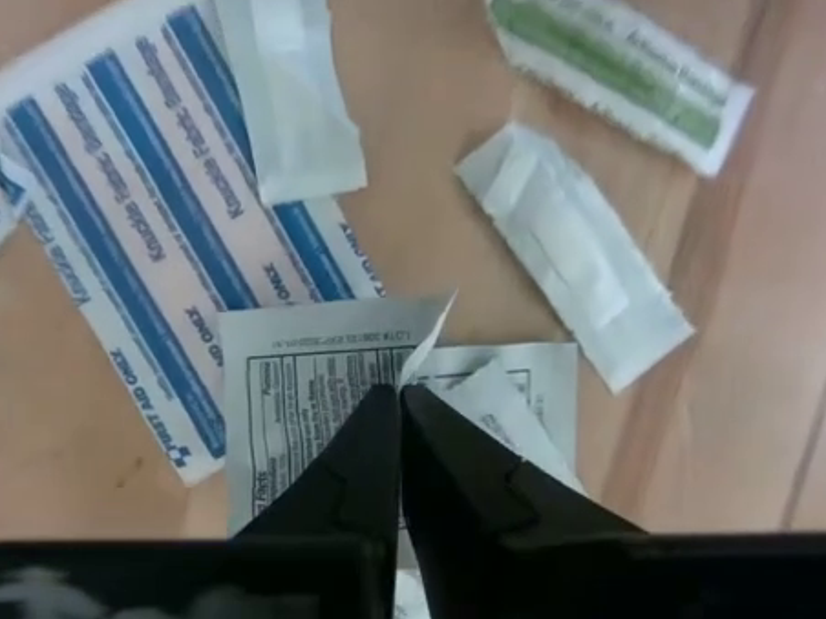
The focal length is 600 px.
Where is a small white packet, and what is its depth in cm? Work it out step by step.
Pixel: (275, 20)
Endpoints: (241, 101), (337, 78)
Span in pixels = √((337 − 241)² + (101 − 78)²) = 99 px
Real span ≈ 1.9 cm
Depth = focal length × real span / span in pixels = 600 × 1.9 / 99 = 11.5 cm
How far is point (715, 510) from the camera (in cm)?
13.3
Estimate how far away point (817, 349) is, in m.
0.131
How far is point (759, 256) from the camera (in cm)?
12.8
